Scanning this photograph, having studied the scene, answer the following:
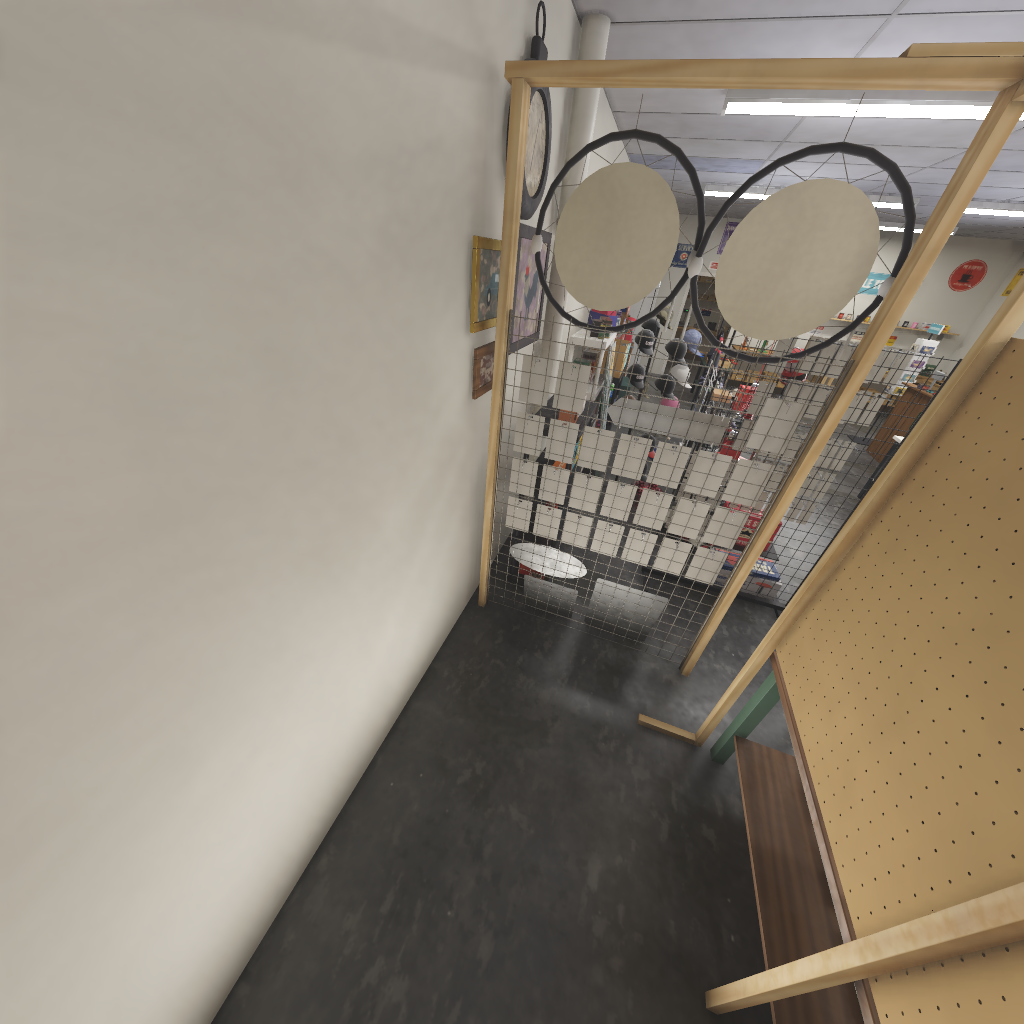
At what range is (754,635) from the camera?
2.758m

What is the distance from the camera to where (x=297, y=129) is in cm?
74.6

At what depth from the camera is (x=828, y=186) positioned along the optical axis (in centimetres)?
125.7

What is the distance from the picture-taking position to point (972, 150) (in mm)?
1097

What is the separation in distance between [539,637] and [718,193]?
6162 millimetres

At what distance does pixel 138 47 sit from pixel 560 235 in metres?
1.384

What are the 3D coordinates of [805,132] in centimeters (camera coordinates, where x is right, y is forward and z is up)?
(229.5, 299.6, 296.7)

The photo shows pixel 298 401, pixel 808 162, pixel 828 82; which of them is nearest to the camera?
pixel 298 401

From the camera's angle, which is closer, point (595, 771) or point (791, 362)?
point (595, 771)

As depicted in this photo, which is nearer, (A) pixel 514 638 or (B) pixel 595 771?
(B) pixel 595 771

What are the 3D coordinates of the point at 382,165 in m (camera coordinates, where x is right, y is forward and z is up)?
(-0.328, 0.970, 0.878)

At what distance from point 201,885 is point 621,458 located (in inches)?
82.17

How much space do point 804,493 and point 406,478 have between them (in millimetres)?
2521

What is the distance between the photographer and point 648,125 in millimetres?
3219

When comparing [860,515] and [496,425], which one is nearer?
[860,515]

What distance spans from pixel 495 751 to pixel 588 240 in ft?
7.867

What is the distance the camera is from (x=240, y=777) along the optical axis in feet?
3.468

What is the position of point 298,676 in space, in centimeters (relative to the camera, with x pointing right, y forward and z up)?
(-65.8, 118.0, -50.7)

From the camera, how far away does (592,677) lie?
2.356 m

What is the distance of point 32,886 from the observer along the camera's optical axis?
2.150ft

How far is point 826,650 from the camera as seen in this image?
1281 mm

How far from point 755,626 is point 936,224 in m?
2.448

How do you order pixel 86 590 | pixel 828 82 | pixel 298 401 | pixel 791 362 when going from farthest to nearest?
1. pixel 791 362
2. pixel 828 82
3. pixel 298 401
4. pixel 86 590
